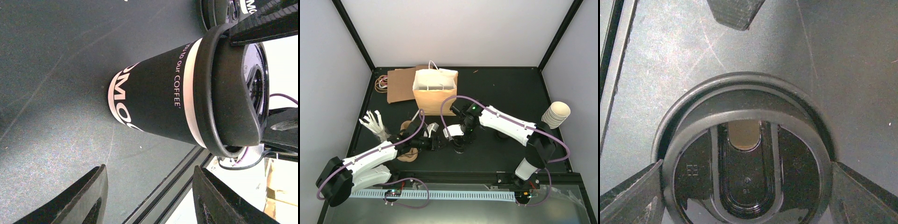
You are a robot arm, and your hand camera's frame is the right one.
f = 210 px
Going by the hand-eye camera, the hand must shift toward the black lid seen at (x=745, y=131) up.
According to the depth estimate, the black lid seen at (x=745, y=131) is 9.5cm from the camera.
